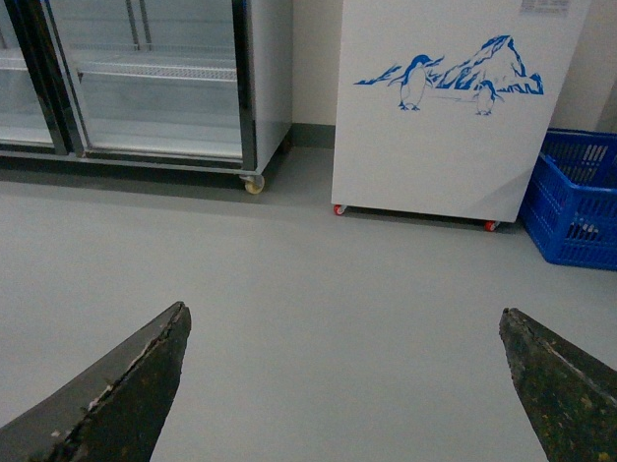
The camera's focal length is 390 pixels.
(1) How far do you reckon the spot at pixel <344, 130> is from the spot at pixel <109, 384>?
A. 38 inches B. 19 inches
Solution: A
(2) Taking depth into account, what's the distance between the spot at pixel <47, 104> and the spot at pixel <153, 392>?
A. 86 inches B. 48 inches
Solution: B
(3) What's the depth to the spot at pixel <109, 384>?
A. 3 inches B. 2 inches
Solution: A
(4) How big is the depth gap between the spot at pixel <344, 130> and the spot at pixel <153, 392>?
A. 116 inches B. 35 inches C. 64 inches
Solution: B
